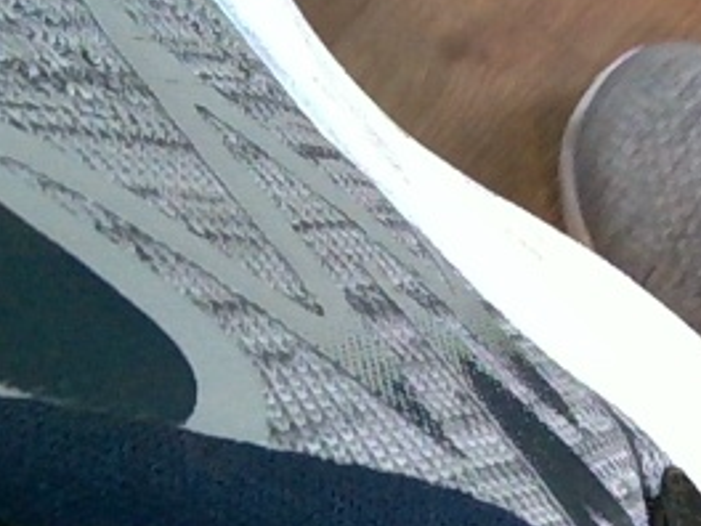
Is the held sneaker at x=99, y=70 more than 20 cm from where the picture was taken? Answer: no
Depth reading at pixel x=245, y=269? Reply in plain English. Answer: The distance between the lens and pixel x=245, y=269 is 9 cm.
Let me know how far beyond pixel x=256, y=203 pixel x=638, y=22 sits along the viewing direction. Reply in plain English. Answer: From the camera, pixel x=638, y=22 is more distant than pixel x=256, y=203 by 25 cm.
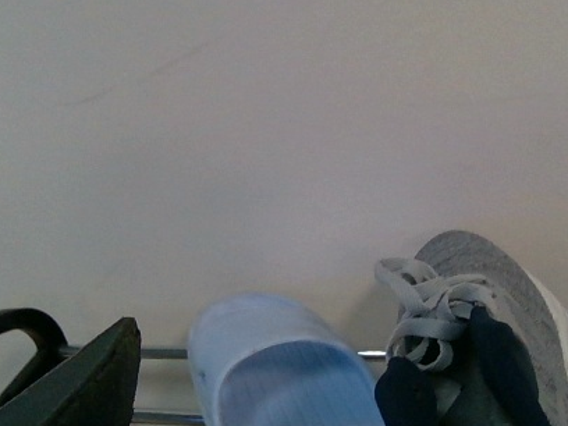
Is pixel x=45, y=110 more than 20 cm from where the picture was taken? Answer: yes
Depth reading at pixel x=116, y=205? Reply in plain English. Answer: The distance between the lens and pixel x=116, y=205 is 42 cm.
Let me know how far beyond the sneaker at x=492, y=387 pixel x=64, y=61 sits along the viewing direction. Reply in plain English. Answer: From the camera, pixel x=64, y=61 is more distant than the sneaker at x=492, y=387 by 20 cm.
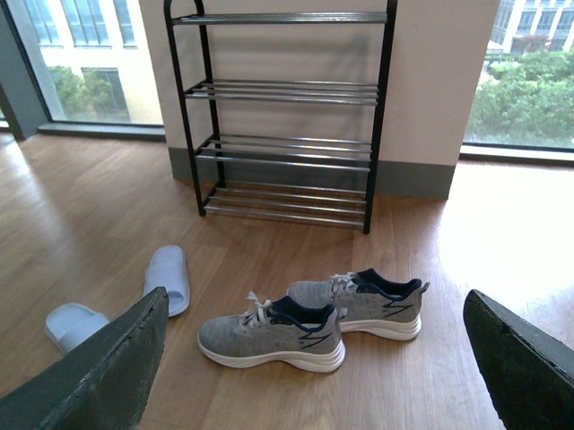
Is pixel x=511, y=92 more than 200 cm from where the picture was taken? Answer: no
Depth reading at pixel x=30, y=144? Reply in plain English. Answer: The distance between the lens and pixel x=30, y=144 is 160 cm.
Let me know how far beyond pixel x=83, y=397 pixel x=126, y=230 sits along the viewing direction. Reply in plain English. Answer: From the camera, pixel x=126, y=230 is more distant than pixel x=83, y=397 by 95 cm.
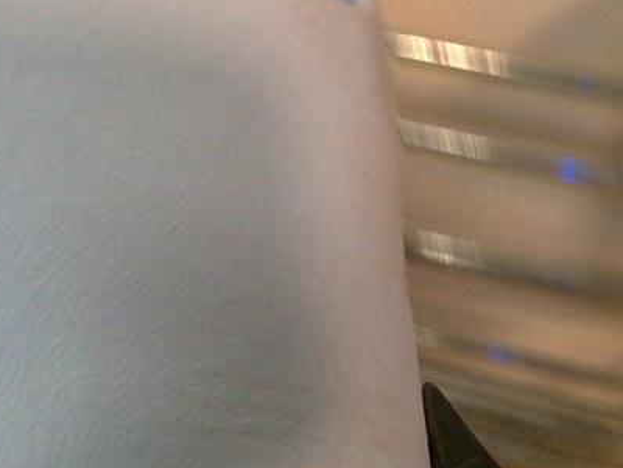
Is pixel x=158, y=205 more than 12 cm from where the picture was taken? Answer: no
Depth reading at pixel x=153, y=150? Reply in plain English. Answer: The distance between the lens and pixel x=153, y=150 is 7 cm.
